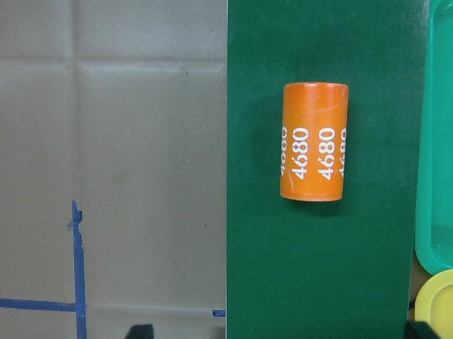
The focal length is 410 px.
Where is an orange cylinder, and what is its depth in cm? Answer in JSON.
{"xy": [313, 116], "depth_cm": 28.5}
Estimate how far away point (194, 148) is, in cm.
39.2
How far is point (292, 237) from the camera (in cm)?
32.4
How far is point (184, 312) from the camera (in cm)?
41.6
